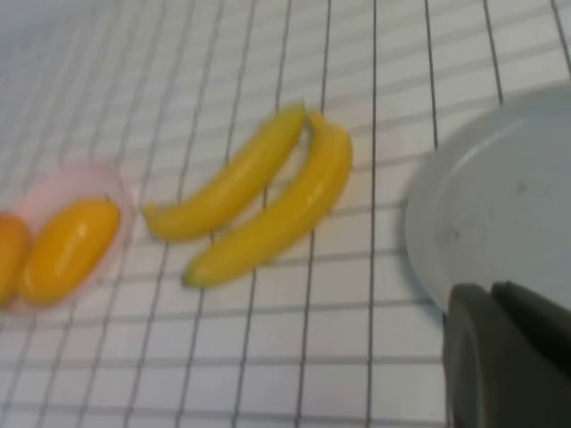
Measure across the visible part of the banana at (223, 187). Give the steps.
Actual size ≈ 16.1 cm
Opposite edges: (154, 236), (300, 133)
Size in the image = √((300 - 154)² + (236 - 133)²) = 179 px
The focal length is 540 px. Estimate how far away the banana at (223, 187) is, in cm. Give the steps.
Distance from the camera = focal length · actual size / size in the image = 540 · 16.1 / 179 = 48.6 cm
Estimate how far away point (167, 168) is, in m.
0.57
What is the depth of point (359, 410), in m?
0.35
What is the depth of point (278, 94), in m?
0.53
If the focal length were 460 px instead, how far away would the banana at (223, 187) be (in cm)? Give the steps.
Distance from the camera = focal length · actual size / size in the image = 460 · 16.1 / 179 = 41.4 cm
